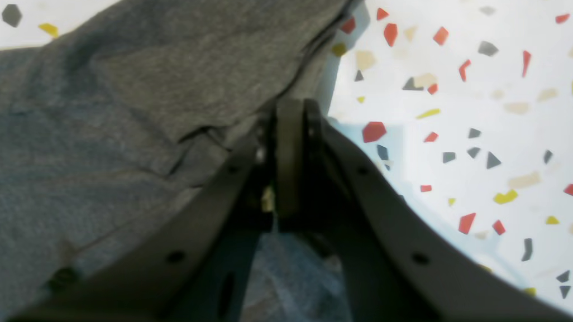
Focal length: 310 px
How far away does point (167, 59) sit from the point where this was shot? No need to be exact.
About 16 cm.

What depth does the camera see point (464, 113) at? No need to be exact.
About 17 cm.

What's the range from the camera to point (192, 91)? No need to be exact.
About 16 cm.

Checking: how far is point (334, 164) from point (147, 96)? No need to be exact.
About 12 cm.

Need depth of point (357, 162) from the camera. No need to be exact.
About 9 cm.

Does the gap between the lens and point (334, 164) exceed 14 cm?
No.

